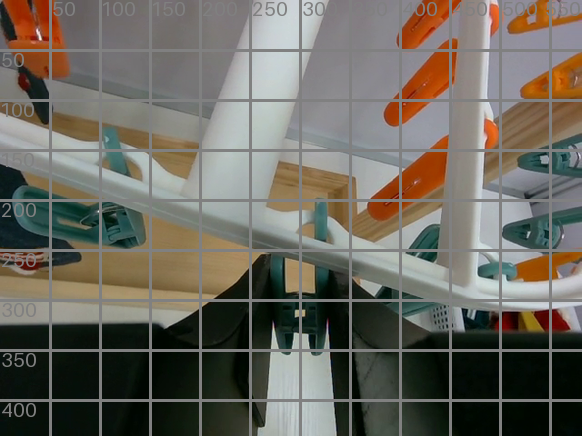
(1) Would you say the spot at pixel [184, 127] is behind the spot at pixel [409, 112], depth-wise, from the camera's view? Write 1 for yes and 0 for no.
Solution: 1
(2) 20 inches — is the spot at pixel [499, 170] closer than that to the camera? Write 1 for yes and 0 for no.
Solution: 1
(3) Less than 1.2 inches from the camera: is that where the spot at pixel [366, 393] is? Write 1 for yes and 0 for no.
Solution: 0
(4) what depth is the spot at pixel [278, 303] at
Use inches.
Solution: 5.0 inches.
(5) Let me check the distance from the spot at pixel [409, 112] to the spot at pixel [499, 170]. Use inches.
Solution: 6.1 inches.
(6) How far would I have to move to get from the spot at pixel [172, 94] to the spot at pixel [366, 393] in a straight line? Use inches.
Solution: 25.0 inches.
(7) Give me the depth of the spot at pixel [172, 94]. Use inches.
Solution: 23.7 inches.
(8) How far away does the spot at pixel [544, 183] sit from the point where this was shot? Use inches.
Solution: 33.0 inches.
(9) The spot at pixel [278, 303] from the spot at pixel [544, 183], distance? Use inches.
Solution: 36.9 inches.
